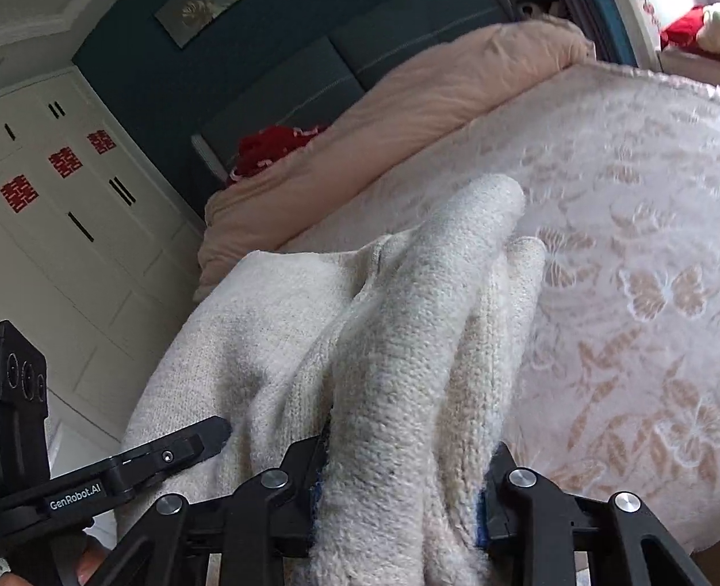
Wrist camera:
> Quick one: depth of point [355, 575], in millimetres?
59 millimetres
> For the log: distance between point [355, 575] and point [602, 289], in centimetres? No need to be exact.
42 centimetres
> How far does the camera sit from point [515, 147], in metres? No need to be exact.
0.75 metres
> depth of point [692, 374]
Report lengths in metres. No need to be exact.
0.22 metres
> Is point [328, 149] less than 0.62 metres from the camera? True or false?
false
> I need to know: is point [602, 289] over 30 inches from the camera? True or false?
false
